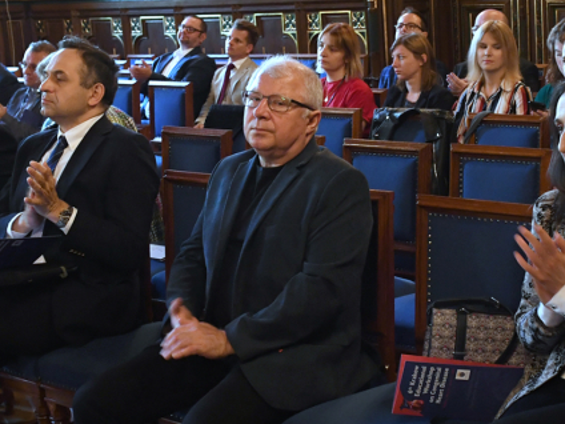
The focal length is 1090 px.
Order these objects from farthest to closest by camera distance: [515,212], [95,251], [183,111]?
[183,111], [95,251], [515,212]

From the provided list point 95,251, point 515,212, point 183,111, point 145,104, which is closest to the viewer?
point 515,212

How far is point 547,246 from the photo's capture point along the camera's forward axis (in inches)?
82.2

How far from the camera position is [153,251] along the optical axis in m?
4.27

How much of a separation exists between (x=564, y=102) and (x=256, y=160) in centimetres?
98

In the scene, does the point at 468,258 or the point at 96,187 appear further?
the point at 96,187

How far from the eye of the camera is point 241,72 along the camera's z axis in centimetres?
716

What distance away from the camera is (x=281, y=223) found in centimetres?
279

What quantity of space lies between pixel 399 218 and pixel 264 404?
1227mm

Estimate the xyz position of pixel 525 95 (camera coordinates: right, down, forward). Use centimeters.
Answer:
(109, -53, 480)

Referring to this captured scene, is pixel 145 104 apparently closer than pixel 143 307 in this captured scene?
No

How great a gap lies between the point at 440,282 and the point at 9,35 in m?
10.2

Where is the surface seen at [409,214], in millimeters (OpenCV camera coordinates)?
(425, 6, 3616)

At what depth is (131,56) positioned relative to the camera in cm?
1018

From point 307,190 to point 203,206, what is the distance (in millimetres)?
662

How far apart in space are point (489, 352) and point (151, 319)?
1.55m

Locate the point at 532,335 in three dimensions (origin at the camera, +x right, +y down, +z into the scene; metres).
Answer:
(0.53, 0.26, 2.28)

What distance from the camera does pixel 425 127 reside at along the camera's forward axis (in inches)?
180

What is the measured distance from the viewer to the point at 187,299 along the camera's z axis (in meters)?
3.01

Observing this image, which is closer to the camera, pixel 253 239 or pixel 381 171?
pixel 253 239

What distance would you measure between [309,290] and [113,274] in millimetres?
896

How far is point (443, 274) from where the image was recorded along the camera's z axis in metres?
2.72

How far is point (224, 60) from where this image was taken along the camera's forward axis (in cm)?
1012
